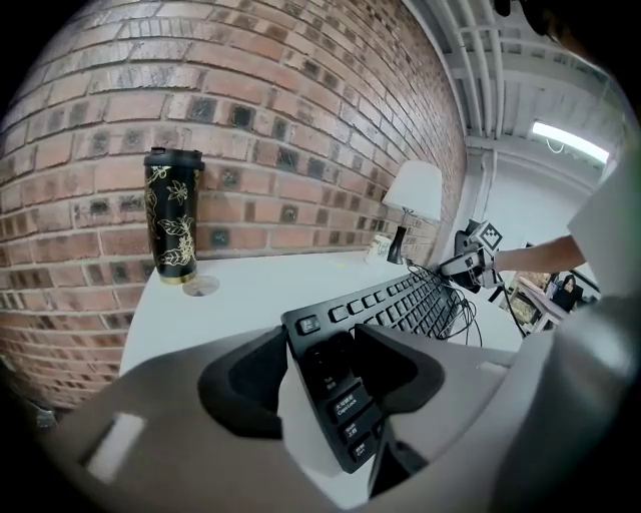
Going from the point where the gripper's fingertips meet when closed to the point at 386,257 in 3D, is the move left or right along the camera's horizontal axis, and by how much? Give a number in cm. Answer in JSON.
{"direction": "right", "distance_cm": 19.8}

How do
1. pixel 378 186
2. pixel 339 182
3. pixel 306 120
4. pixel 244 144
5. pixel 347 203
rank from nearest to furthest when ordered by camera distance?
pixel 244 144 → pixel 306 120 → pixel 339 182 → pixel 347 203 → pixel 378 186

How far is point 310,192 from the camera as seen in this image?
36.6cm

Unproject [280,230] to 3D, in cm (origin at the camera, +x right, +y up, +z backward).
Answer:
(-9.5, 5.7, -36.0)

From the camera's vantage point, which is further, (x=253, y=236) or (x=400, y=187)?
(x=400, y=187)

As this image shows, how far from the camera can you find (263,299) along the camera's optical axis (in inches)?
8.67

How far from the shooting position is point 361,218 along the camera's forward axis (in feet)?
1.718

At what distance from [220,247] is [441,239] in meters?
2.357

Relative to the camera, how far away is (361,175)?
443 mm

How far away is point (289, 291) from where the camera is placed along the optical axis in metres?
0.256

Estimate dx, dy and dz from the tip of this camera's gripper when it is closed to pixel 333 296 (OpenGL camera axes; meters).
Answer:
(0.016, -0.023, -0.159)

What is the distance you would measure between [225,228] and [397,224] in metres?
0.741

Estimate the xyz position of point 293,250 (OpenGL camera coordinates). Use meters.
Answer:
(-0.070, 0.009, -0.405)

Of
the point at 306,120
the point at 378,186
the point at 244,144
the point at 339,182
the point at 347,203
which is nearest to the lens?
the point at 244,144

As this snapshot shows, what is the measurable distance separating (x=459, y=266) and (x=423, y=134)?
0.765 meters

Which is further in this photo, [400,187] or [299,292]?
[400,187]

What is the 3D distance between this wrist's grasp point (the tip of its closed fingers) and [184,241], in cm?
22.6

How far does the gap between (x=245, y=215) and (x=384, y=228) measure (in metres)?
0.572

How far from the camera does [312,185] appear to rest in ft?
1.185

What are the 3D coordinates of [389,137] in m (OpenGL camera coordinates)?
(0.257, 0.433, -0.450)

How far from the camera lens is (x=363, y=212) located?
51.6 centimetres

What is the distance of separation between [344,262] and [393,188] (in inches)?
12.09

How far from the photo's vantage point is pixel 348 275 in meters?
0.364

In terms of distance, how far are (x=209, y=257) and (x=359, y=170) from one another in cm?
46.9

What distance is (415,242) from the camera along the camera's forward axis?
1.013 metres

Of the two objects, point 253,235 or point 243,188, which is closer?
point 243,188
